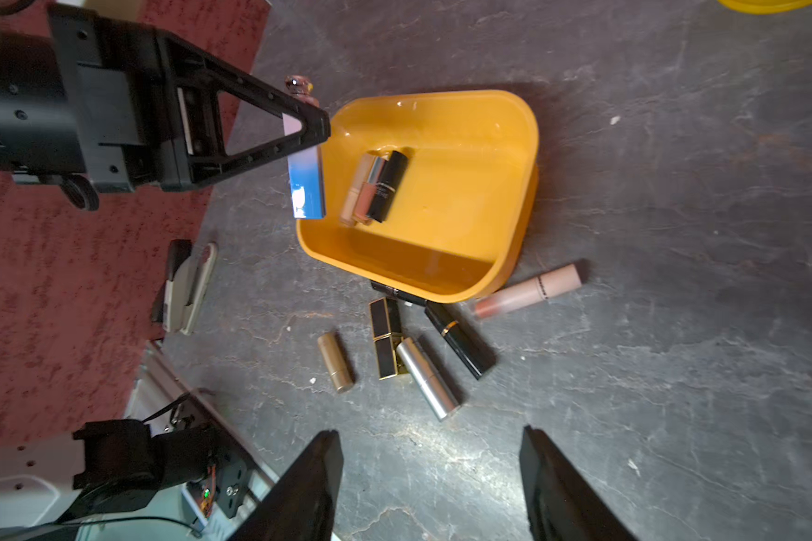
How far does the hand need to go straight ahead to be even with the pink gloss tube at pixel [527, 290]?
Around 16.1 centimetres to go.
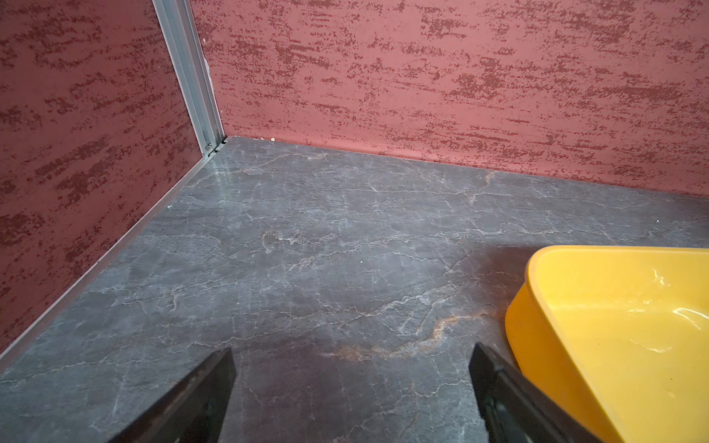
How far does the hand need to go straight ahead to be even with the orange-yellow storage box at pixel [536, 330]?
Around 5.5 centimetres to go.
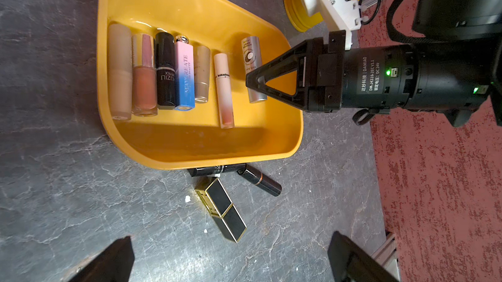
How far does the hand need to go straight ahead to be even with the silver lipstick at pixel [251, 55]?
Around 20.5 centimetres to go.
